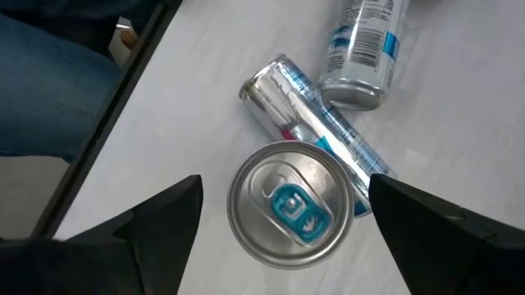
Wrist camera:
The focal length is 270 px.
**Question:** How far in the gripper's pointing direction does the drink can at <280, 95> lie beyond the fingertips in cm? A rough figure will do. Spell it out.
**Answer:** Eleven centimetres

